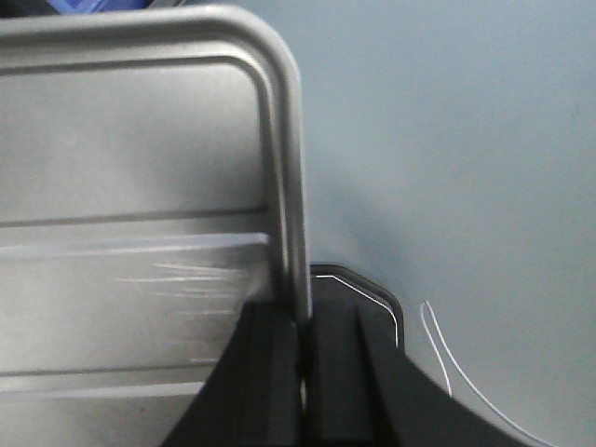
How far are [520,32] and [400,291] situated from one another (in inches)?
22.79

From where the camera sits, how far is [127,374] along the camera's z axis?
13.5 centimetres

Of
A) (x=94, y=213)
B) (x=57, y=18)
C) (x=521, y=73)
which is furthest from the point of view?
(x=521, y=73)

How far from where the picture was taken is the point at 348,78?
50.37 inches

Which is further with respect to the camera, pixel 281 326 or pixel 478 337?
pixel 478 337

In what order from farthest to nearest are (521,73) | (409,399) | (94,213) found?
(521,73), (94,213), (409,399)

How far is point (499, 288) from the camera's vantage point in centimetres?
90.1

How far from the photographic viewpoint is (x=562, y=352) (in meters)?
0.975

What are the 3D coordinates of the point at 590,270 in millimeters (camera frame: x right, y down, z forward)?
(628, 134, 994)

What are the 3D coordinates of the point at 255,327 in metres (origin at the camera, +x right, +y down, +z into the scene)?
(-0.009, 0.025, 0.095)

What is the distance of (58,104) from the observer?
10.5 cm

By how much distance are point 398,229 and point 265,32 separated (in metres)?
0.889

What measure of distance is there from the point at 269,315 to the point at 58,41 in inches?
2.84

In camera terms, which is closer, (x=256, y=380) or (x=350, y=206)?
(x=256, y=380)

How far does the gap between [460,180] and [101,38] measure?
34.46 inches

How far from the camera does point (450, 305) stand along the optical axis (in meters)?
0.955

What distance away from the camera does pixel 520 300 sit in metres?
0.905

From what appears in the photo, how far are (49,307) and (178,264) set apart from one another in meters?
0.042

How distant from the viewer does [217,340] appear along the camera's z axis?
0.127m

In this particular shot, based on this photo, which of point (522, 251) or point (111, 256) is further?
point (522, 251)

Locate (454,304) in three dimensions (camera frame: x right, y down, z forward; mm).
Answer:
(321, 196, 945)

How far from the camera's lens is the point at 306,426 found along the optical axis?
73mm

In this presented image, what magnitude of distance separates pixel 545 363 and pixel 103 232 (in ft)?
3.400
